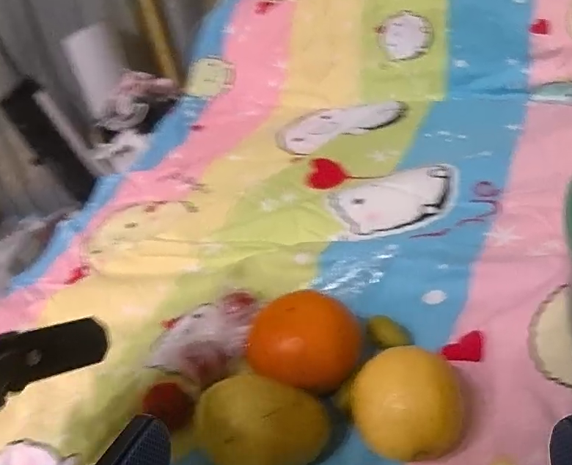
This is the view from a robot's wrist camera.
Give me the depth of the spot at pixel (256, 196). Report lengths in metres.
0.447
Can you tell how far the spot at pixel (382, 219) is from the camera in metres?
0.374
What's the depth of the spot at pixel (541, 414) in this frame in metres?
0.185
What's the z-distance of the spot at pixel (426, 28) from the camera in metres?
0.578
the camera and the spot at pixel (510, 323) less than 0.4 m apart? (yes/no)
yes
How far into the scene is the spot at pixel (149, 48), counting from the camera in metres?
1.298
